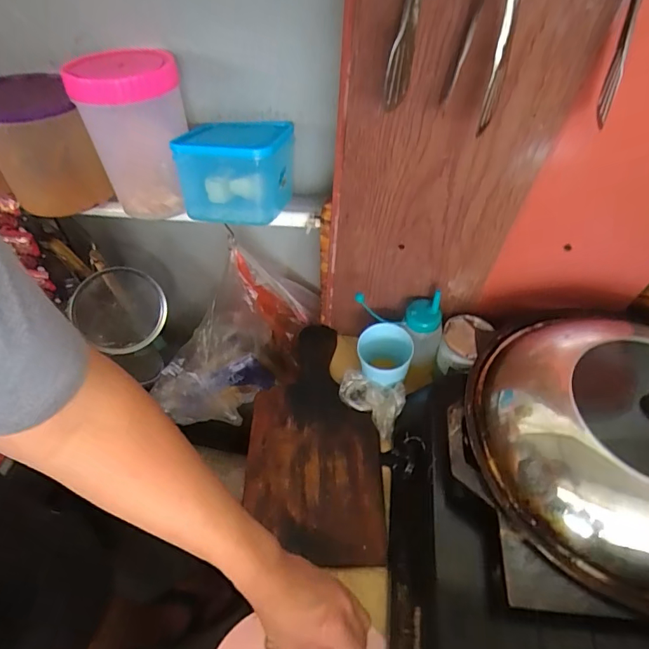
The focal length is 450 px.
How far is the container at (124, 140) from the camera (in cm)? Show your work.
Edges: (116, 49), (146, 219)
Actual size ≈ 21.8 cm
Apparent size = √((146 − 116)² + (219 − 49)²) = 173 px
Distance = focal length × actual size ÷ apparent size = 450 × 21.8 ÷ 173 = 56.7 cm
